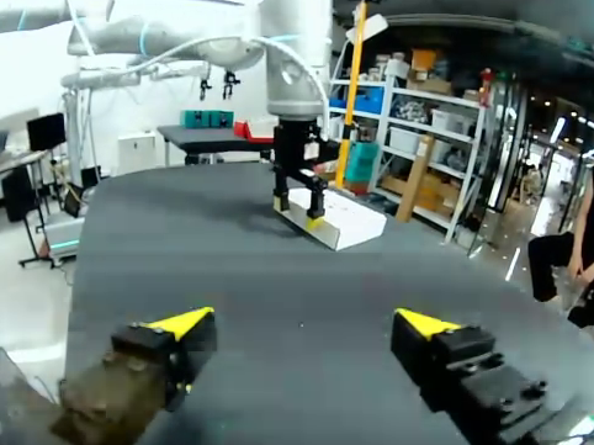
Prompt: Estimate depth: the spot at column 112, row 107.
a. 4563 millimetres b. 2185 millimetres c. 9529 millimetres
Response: b.

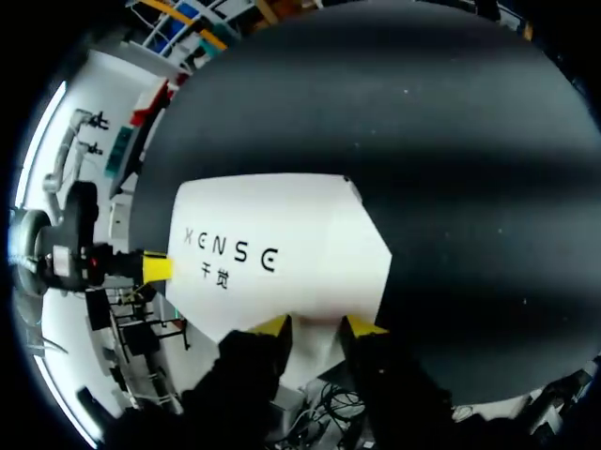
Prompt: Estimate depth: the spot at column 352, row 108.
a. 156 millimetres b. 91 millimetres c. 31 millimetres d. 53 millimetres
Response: a.

